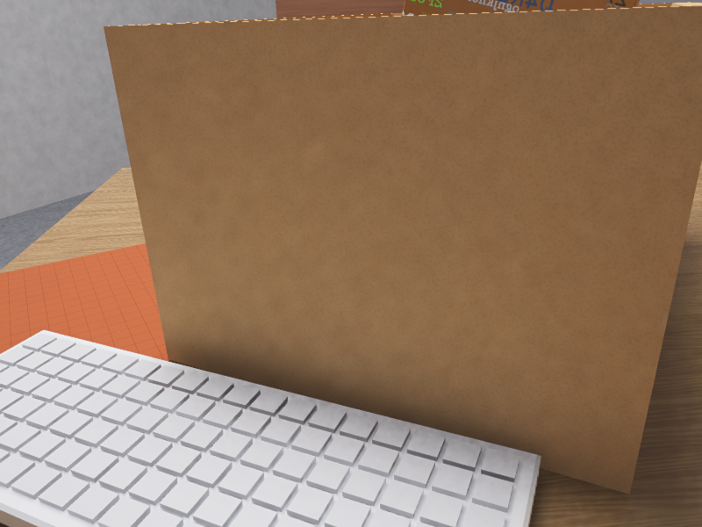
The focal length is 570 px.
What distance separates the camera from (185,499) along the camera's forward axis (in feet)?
0.870

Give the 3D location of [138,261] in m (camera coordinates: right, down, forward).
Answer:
(-0.215, -0.002, 0.575)

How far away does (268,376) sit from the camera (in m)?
0.366

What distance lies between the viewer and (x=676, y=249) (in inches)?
9.00

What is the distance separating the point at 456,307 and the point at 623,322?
0.247 ft

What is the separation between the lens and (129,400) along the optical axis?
1.117 ft

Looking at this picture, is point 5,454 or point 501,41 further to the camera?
point 5,454

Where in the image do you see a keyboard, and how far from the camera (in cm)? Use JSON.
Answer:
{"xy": [226, 452], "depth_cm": 29.3}

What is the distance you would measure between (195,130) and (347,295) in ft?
0.410

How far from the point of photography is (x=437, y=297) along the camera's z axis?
28.7cm

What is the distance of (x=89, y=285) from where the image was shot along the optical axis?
52.7 cm

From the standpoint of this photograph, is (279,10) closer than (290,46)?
No

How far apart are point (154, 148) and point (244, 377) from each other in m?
0.156

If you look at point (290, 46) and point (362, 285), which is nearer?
point (290, 46)

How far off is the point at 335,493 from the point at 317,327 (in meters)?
0.096

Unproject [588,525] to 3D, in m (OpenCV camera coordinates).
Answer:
(0.111, 0.122, 0.265)

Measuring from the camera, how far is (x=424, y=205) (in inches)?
10.67

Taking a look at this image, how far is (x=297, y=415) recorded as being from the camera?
31.8cm
